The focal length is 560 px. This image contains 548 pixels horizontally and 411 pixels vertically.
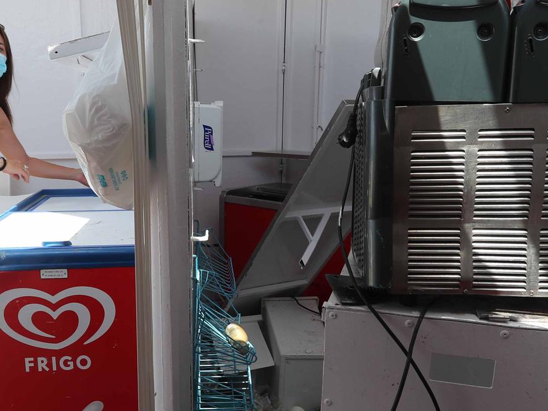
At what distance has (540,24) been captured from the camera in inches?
40.9

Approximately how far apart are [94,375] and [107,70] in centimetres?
92

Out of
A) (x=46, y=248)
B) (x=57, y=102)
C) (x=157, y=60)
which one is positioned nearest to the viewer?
(x=157, y=60)

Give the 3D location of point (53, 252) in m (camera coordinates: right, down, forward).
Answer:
(-0.65, 0.14, 1.57)

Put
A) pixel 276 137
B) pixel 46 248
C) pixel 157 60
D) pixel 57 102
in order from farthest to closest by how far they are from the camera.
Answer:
pixel 276 137, pixel 57 102, pixel 46 248, pixel 157 60

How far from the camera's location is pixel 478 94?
3.53 ft

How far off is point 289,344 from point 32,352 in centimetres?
108

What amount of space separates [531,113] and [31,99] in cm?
293

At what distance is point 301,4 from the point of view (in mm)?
3938

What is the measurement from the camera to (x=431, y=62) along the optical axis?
3.50 ft

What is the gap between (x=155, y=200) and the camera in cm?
141

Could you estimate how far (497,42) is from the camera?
106 cm

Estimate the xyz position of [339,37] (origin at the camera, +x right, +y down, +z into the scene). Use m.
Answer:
(0.41, -1.12, 3.86)

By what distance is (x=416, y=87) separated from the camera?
1.08m

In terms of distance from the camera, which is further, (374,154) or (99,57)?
(99,57)

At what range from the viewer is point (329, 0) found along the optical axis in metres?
3.83

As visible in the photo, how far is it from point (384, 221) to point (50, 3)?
9.58 ft

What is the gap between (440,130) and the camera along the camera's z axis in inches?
42.6

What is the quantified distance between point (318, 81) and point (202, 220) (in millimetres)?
1256

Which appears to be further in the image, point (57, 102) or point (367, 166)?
point (57, 102)

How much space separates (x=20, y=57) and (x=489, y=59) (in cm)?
290

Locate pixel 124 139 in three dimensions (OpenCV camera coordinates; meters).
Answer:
(-0.37, -0.16, 1.36)
